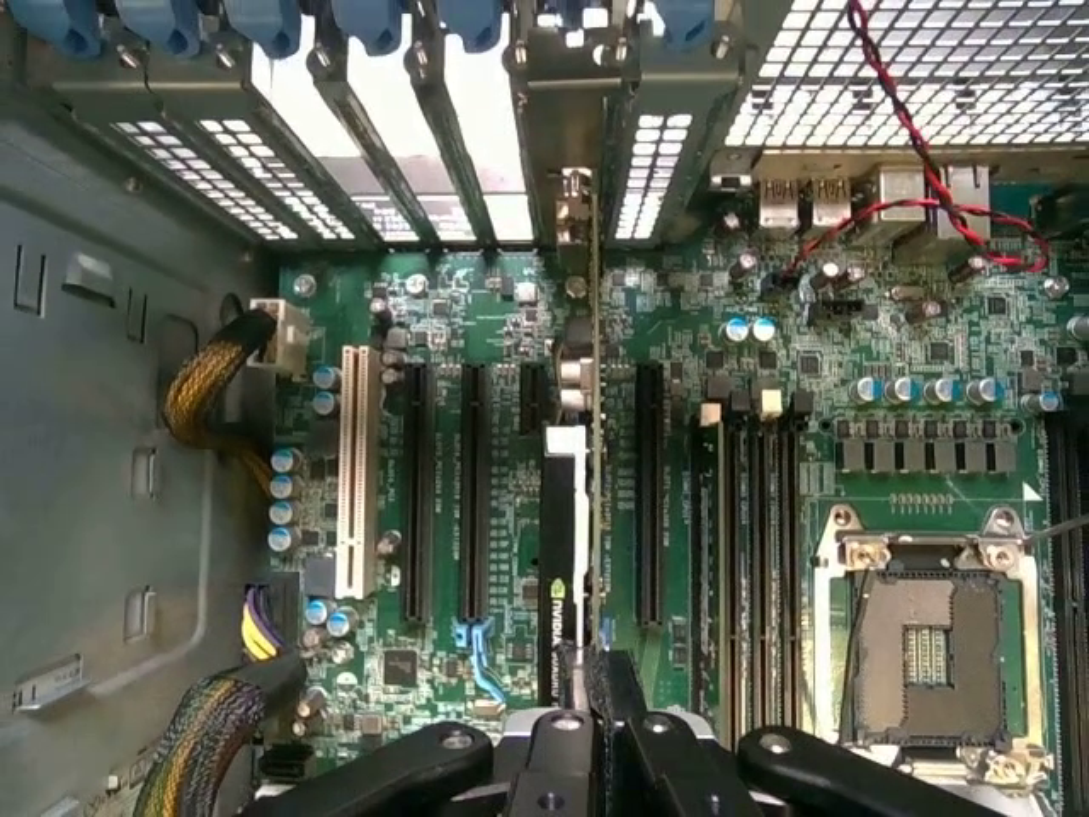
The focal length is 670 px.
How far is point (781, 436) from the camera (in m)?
0.231
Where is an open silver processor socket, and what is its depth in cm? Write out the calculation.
Position in the image: (928, 630)
Opposite edges: (814, 649), (1040, 649)
Apparent size = 1040 - 814 = 226 px
Real size ≈ 7.8 cm
Distance from the camera = focal length * real size / apparent size = 670 * 7.8 / 226 = 23.1 cm
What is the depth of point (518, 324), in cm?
24.3
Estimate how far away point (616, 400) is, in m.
0.239
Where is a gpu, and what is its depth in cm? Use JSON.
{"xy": [567, 564], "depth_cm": 17.0}
